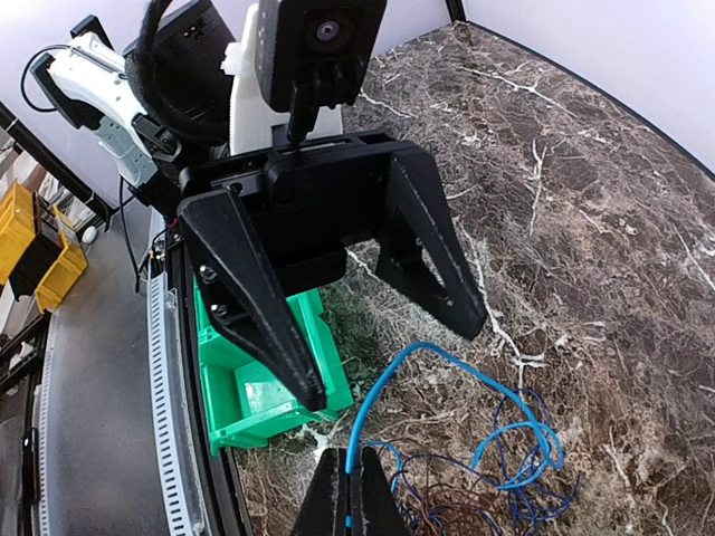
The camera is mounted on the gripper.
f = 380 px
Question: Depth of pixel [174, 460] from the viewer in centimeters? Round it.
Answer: About 42 centimetres.

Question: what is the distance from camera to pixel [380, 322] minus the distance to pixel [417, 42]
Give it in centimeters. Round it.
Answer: About -32 centimetres.

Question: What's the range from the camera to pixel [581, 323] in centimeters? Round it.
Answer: About 33 centimetres.

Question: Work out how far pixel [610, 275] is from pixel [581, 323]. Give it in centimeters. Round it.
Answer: About 7 centimetres.

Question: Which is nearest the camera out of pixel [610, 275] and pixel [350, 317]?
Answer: Pixel [610, 275].

